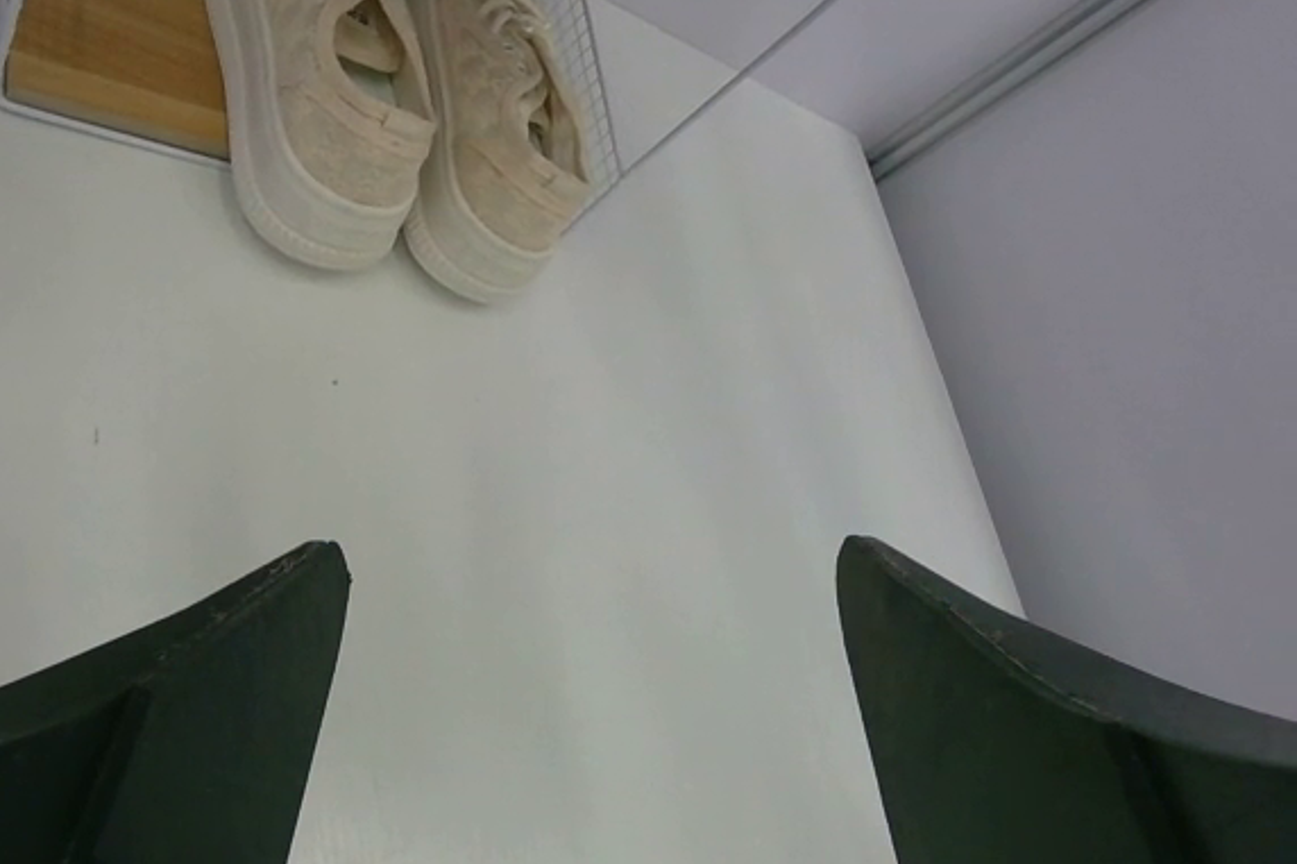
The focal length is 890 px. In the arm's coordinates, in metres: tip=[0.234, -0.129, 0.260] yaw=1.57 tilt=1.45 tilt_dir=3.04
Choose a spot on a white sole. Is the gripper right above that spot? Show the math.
White sole: at (323, 230)
Going straight down, the gripper lands at: (166, 778)
Gap right in the picture: about 0.000 m
Gap up in the picture: about 0.232 m
Picture right, in the arm's axes = (cos(yaw), sin(yaw)) = (cos(1.57), sin(1.57)) = (0.001, 1.000)
Picture up, in the arm's axes = (-sin(yaw), cos(yaw)) = (-1.000, 0.001)
Move = gap right * picture right + gap up * picture up = 0.000 * (0.001, 1.000) + 0.232 * (-1.000, 0.001) = (-0.232, 0.000) m
Goal = tip + move = (0.234, -0.129) + (-0.232, 0.000) = (0.002, -0.129) m
Length of the move = sqrt((-0.232)^2 + 0.000^2) = 0.232 m
Lined up (within 0.02 m)? 0.232 >= 0.02, so no
